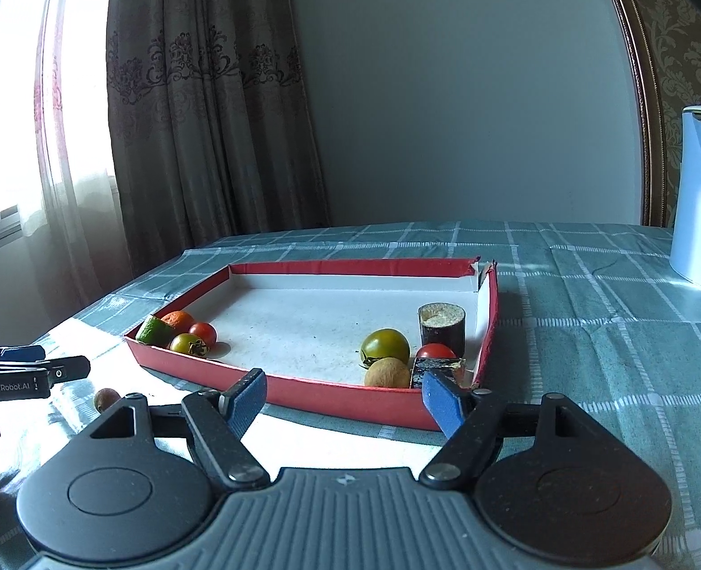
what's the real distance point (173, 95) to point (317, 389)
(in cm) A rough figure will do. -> 101
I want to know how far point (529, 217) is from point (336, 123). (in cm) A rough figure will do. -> 82
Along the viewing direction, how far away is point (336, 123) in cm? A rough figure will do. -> 126
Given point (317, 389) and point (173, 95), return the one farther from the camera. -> point (173, 95)
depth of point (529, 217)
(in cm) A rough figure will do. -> 99
